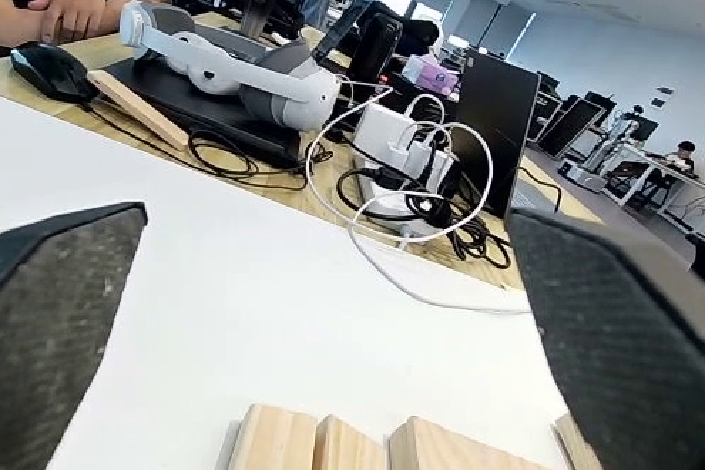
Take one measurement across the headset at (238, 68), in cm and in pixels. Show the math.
Actual size ≈ 29.1 cm
Edges: (119, 38), (337, 94)
Size in the image = sqrt((337 - 119)^2 + (94 - 38)^2) = 225 px
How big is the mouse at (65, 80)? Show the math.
Actual size ≈ 10.2 cm
Edges: (21, 45), (90, 100)
Size in the image = sqrt((90 - 21)^2 + (100 - 45)^2) = 88 px
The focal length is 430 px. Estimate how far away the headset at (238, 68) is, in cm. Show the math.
Distance from the camera = focal length * actual size / size in the image = 430 * 29.1 / 225 = 55.6 cm
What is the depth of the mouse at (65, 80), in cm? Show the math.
Distance from the camera = focal length * actual size / size in the image = 430 * 10.2 / 88 = 49.8 cm
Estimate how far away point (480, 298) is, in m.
0.470
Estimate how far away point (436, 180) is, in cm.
58.6
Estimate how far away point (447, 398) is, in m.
0.319
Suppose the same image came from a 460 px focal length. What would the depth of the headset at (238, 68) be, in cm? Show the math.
Distance from the camera = focal length * actual size / size in the image = 460 * 29.1 / 225 = 59.5 cm
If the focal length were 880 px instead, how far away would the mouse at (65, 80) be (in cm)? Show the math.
Distance from the camera = focal length * actual size / size in the image = 880 * 10.2 / 88 = 102.0 cm
